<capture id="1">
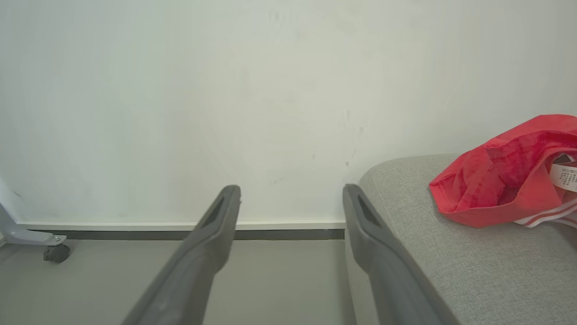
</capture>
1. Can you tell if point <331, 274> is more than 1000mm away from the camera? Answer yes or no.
No.
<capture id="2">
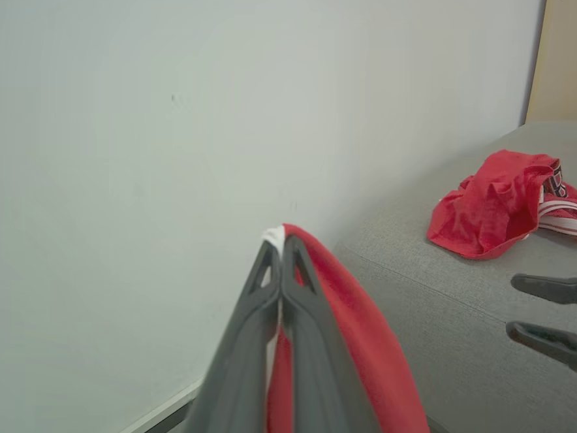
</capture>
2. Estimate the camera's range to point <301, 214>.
About 691mm.
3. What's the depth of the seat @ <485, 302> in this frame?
About 400mm.
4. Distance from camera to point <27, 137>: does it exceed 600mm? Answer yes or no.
No.
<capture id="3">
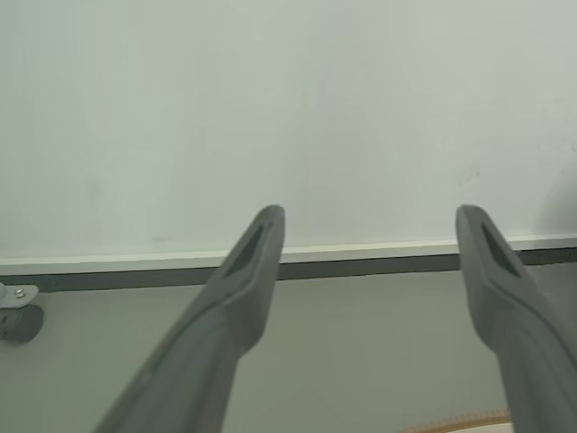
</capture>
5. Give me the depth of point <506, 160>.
About 660mm.
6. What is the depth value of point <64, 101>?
About 615mm.
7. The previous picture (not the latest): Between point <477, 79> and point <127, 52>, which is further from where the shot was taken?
Point <477, 79>.
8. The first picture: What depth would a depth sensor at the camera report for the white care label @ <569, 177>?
About 234mm.
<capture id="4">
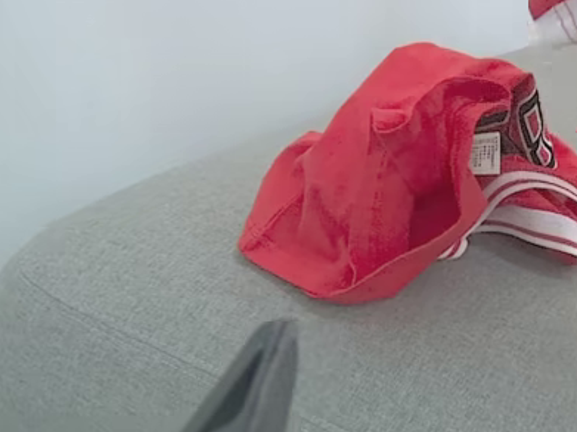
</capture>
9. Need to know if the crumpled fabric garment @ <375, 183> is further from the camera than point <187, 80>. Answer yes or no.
No.
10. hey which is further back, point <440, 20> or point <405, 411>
Point <440, 20>.
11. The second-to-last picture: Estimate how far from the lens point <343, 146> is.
About 650mm.
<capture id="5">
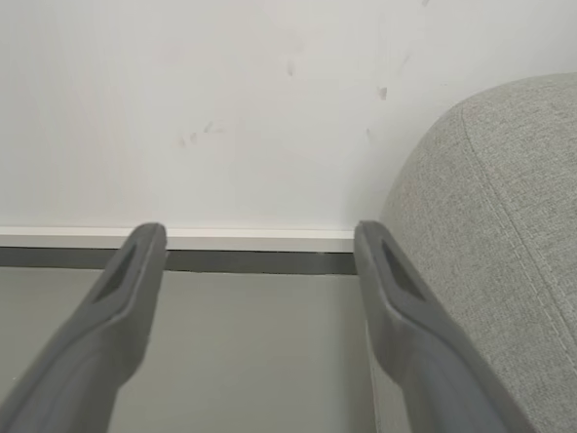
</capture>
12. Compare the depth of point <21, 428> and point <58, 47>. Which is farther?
Point <58, 47>.
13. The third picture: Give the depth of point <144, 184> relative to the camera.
About 684mm.
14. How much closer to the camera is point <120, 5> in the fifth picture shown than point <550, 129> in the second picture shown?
428mm.
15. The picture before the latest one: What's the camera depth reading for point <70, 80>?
About 655mm.
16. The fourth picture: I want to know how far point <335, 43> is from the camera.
About 947mm.
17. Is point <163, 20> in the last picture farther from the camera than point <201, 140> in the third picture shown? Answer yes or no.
No.
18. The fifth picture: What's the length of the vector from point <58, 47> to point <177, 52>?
About 119mm.
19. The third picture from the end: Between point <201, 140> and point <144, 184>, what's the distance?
About 114mm.
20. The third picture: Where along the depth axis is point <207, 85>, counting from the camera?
About 601mm.
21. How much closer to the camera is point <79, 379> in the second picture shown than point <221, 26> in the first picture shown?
108mm.
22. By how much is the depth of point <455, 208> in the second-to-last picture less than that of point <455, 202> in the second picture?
89mm.
